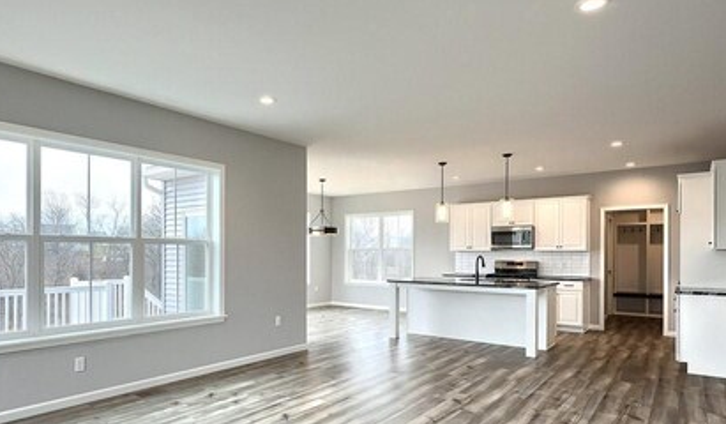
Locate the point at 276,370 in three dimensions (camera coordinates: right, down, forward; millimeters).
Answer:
(-974, 1765, 5006)

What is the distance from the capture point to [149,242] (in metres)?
4.46

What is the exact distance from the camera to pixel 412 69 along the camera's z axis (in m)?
3.81

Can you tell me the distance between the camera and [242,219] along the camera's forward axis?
211 inches

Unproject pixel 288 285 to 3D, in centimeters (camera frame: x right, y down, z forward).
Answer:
(-97, 96, 592)

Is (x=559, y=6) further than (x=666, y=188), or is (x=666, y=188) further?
(x=666, y=188)

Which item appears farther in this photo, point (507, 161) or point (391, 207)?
point (391, 207)

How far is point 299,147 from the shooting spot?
6.27 m

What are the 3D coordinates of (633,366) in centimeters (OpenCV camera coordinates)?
(306, 179, 554)

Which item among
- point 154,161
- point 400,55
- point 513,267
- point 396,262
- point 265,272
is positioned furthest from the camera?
point 396,262

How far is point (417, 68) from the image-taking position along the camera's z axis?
149 inches

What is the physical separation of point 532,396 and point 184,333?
3406 mm

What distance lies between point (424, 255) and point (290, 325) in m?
4.83

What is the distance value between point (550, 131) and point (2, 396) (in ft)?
19.4

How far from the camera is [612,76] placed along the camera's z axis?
403cm

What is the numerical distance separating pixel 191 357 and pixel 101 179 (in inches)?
78.1

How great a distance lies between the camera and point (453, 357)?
5.76m

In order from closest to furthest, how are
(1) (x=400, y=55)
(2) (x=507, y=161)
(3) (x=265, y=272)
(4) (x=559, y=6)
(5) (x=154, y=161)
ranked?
(4) (x=559, y=6)
(1) (x=400, y=55)
(5) (x=154, y=161)
(3) (x=265, y=272)
(2) (x=507, y=161)

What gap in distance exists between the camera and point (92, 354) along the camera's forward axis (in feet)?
12.4

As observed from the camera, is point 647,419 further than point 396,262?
No

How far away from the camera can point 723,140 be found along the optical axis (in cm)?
637

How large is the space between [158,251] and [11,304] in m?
1.39

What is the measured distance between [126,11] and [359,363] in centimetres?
418
